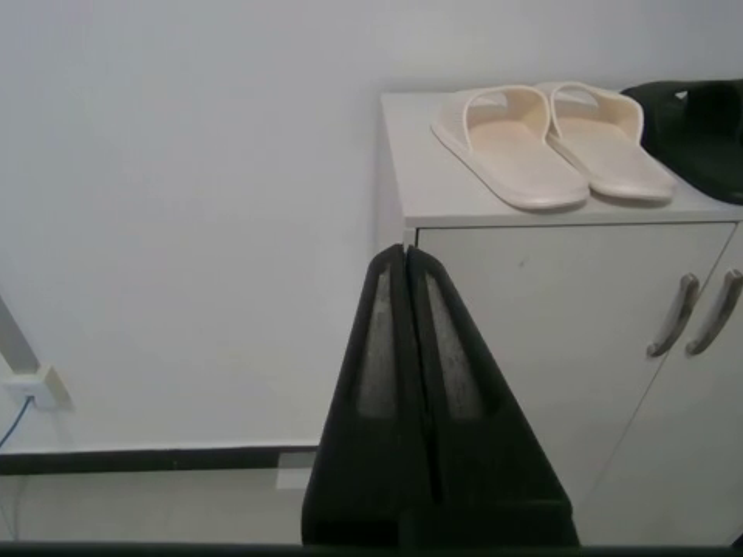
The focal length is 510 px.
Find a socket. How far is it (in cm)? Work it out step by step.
Location: (41, 386)
Edges: (14, 398), (61, 383)
Apparent span = √((61 - 14)² + (398 - 383)²) = 49 px
Actual span ≈ 6.7 cm
Depth = focal length × actual span / apparent span = 510 × 6.7 / 49 = 69.7 cm
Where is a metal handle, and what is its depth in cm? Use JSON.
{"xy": [734, 279], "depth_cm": 34.5}
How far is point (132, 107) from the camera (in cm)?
48.6
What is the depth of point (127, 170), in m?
0.523
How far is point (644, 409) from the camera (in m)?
0.441
